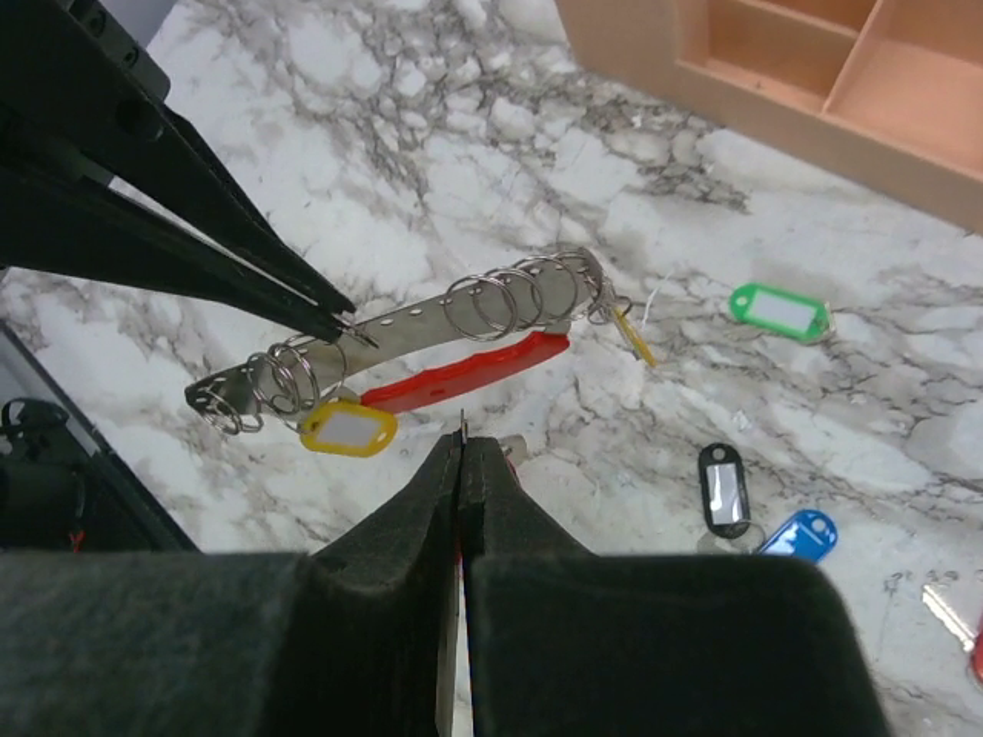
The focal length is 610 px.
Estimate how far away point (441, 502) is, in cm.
9.8
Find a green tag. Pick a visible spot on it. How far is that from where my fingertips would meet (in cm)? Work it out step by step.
Where the fingertips would meet: at (466, 445), depth: about 14.9 cm
Green tag: at (800, 318), depth: about 31.3 cm
Forward = object depth - fingertip depth = 31.3 - 14.9 = 16.4 cm
Right of the fingertips: about 16.6 cm
Down from the fingertips: about -4.6 cm
Straight-line distance = sqrt(forward^2 + right^2 + down^2) = sqrt(16.4^2 + 16.6^2 + (-4.6)^2) = 23.8 cm
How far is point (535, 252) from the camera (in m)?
0.376
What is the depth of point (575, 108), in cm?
38.7
